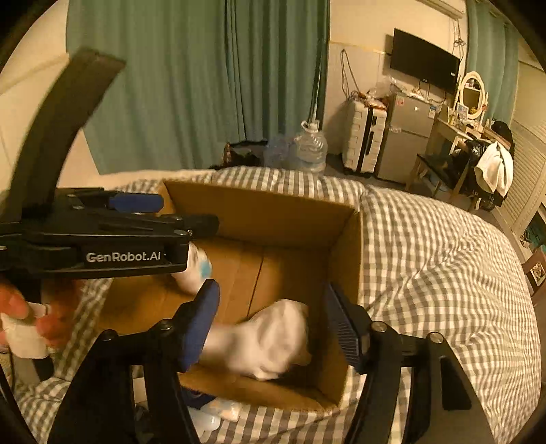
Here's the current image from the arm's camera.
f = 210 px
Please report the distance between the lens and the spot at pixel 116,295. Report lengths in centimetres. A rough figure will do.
16
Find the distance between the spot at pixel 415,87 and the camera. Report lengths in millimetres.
1290
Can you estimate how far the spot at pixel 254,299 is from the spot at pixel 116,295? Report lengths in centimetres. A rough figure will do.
16
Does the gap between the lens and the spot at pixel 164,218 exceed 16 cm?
Nope.
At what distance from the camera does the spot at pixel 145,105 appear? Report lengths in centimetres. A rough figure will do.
84
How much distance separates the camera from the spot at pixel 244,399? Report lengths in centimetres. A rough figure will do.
11
